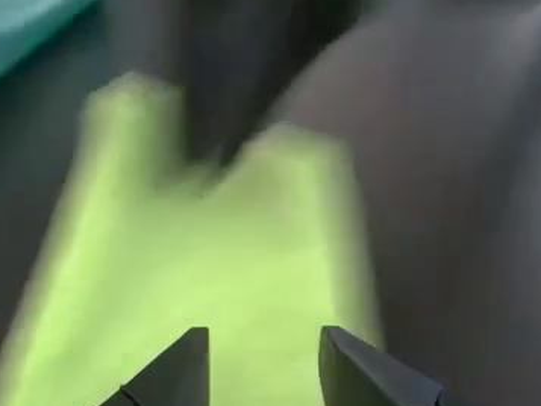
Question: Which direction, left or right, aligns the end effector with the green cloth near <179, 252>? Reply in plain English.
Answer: Looks like left.

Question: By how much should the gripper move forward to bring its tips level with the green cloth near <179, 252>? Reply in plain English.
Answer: 2.8 inches along the approach axis.

